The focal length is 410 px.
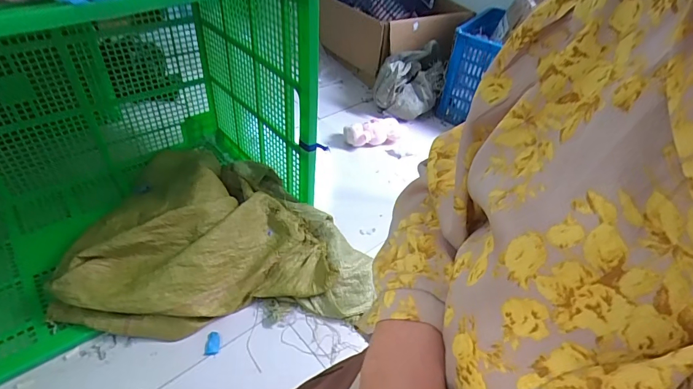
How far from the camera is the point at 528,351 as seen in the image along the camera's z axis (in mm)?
193

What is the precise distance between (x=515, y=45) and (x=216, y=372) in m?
0.858

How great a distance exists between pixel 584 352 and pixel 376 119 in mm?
1434

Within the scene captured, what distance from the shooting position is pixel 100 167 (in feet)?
4.058

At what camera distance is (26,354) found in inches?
33.34

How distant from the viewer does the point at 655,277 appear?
17.7 centimetres

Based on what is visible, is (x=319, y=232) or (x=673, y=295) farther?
(x=319, y=232)

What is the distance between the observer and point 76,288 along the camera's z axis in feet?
2.799

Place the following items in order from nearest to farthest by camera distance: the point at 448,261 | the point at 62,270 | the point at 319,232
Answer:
1. the point at 448,261
2. the point at 62,270
3. the point at 319,232

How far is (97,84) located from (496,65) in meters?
1.182

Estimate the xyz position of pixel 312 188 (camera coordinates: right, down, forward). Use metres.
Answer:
(-0.094, -0.018, 1.123)

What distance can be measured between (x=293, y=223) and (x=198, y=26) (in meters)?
0.653

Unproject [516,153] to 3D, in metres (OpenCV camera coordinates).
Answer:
(0.101, -0.024, 0.240)

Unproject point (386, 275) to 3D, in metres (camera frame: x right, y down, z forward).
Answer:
(0.030, 0.062, 0.311)

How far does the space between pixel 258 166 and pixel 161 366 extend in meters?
0.574

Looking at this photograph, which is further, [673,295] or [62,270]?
[62,270]

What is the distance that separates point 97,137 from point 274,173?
0.541m

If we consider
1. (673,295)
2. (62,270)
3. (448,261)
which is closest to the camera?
(673,295)

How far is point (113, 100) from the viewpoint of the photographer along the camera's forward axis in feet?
3.860

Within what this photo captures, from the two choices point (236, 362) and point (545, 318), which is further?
point (236, 362)

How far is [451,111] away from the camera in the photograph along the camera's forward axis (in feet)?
5.547

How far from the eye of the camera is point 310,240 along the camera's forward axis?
1080mm

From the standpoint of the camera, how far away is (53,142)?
1.127 metres
